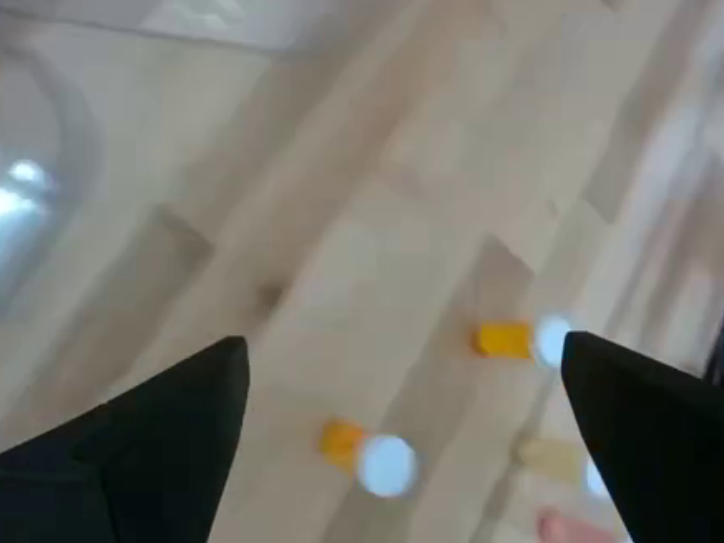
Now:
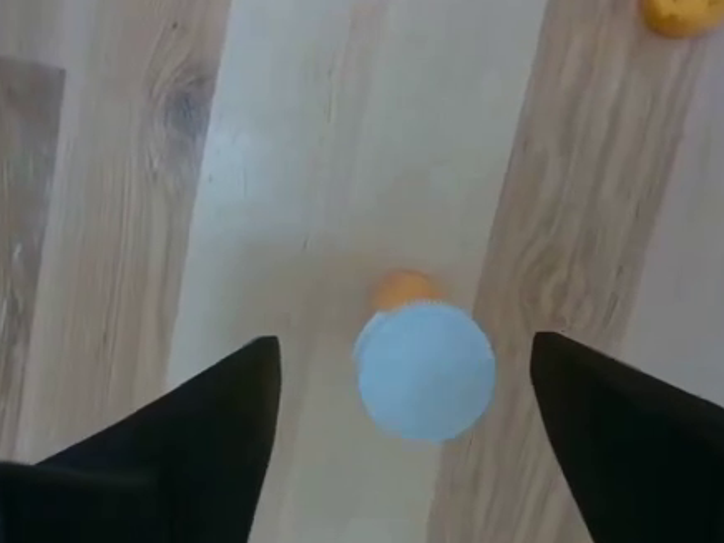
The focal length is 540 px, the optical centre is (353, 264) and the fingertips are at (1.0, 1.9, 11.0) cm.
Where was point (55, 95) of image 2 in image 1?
[204, 260]
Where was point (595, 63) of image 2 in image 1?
[448, 357]
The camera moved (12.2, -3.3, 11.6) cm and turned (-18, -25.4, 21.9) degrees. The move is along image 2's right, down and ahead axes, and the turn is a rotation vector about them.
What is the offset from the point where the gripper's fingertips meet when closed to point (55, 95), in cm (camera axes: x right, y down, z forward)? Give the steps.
Match in image 1: (204, 260)
Lens distortion: small
Corrected for the turn = (204, 260) rotated by (18, 25.4, -21.9) degrees = (419, 99)
Disparity in x = 419 - 55 = 364 px
Pixels from centre = 419 - 353 = 66 px
Depth = (focal length · move right - pixels from centre · move ahead) / disparity = (540 · 12.2 - 66 · 11.6) / 364 = (6588 - 765.6) / 364 = 5822.4 / 364 = 16.0 cm
Right of the camera = (x - centre x) · depth / focal length = (55 - 353) · 16.0 / 540 = -8.8 cm
Down from the camera = (y - centre y) · depth / focal length = (95 - 264) · 16.0 / 540 = -5.0 cm
From the fingertips = (right, down, depth) - fingertips = (-8.8, -5.0, 16.0) - (1.0, 1.9, 11.0) = (-9.8, -6.9, 5.0) cm
Would the fingertips close on that exact spot? no
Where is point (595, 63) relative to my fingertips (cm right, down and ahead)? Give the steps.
Match in image 1: (448, 357)
Lens distortion: small
Corrected for the turn = (448, 357) rotated by (18, 25.4, -21.9) degrees = (734, 83)
Disparity in x = 734 - 595 = 139 px
Pixels from centre = 734 - 353 = 381 px
Depth = (focal length · move right - pixels from centre · move ahead) / disparity = (540 · 12.2 - 381 · 11.6) / 139 = (6588 - 4419.6) / 139 = 2168.4 / 139 = 15.6 cm
Right of the camera = (x - centre x) · depth / focal length = (595 - 353) · 15.6 / 540 = 7.0 cm
Down from the camera = (y - centre y) · depth / focal length = (63 - 264) · 15.6 / 540 = -5.8 cm
From the fingertips = (right, down, depth) - fingertips = (7.0, -5.8, 15.6) - (1.0, 1.9, 11.0) = (6.0, -7.7, 4.6) cm
Would the fingertips close on that exact spot? no
